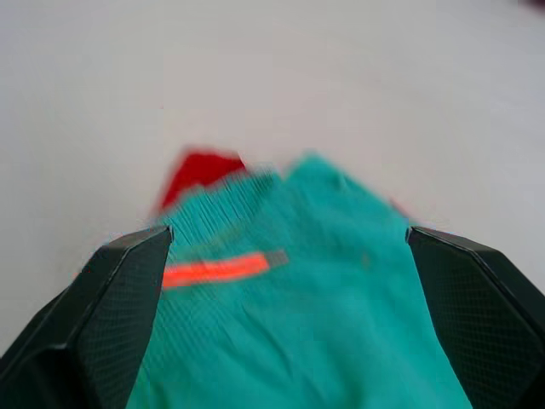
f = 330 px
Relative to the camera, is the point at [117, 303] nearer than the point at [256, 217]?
Yes

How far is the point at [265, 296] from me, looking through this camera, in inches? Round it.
7 inches

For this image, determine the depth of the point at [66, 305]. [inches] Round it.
2 inches

